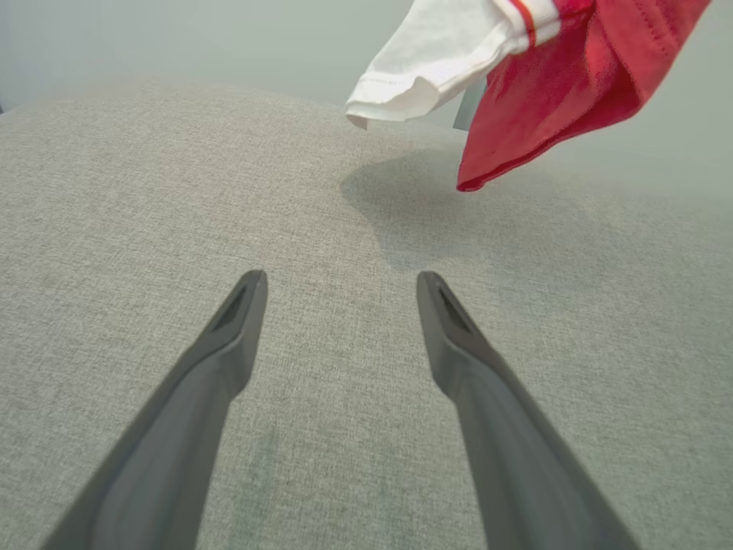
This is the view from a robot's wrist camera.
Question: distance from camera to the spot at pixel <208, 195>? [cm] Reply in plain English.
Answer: In camera coordinates, the spot at pixel <208, 195> has a depth of 23.7 cm.

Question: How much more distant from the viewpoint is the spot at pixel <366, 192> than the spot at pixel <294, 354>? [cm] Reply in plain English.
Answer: In this image, the spot at pixel <366, 192> is behind the spot at pixel <294, 354> by roughly 9.7 cm.

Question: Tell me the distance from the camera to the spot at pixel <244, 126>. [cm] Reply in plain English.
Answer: In camera coordinates, the spot at pixel <244, 126> has a depth of 31.6 cm.

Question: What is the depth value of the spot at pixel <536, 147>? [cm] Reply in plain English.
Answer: The distance between the lens and the spot at pixel <536, 147> is 18.4 cm.

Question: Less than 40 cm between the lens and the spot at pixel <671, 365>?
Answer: Yep

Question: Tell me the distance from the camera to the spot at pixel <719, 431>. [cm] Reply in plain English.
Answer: The range from the camera to the spot at pixel <719, 431> is 19.2 cm.

